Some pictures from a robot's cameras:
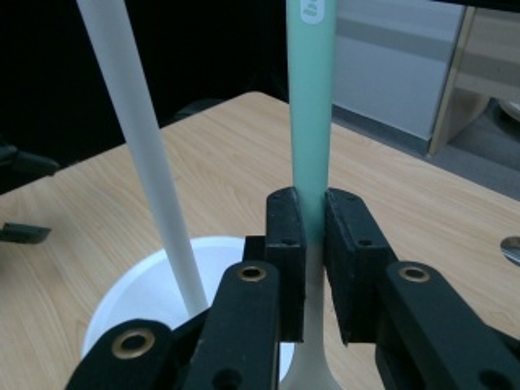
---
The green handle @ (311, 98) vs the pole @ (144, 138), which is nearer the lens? the green handle
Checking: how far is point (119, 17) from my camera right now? about 15.7 cm
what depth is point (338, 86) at about 176.0 cm
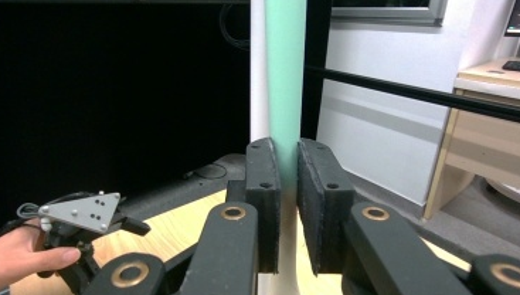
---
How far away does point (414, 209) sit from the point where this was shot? about 161.4 cm
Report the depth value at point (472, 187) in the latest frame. about 189.0 cm
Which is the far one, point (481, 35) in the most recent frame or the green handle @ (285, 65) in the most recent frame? point (481, 35) in the most recent frame
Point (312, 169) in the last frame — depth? about 8.5 cm
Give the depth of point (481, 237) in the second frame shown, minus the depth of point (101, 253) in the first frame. 106.3 cm
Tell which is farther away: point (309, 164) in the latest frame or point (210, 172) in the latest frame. point (210, 172) in the latest frame
